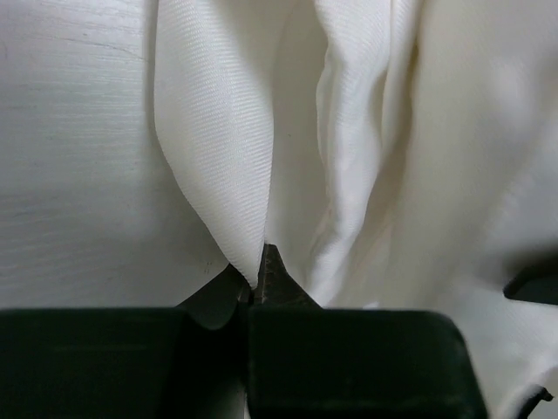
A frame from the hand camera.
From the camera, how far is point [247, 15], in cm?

10.8

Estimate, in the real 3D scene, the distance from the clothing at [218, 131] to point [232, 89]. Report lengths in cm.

1.4

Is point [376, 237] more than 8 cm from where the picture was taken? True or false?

true

